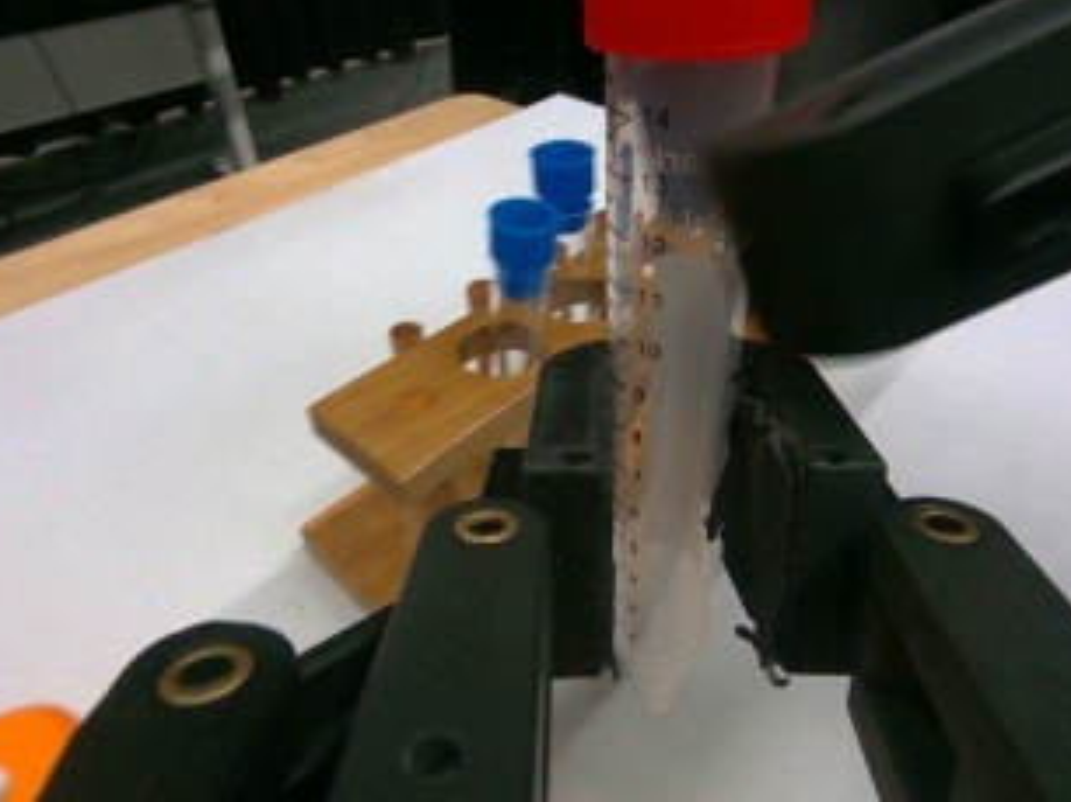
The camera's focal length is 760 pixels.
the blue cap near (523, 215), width 0.6 inches
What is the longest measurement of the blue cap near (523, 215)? 0.9 inches
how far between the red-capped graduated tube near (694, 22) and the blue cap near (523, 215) 4.5 inches
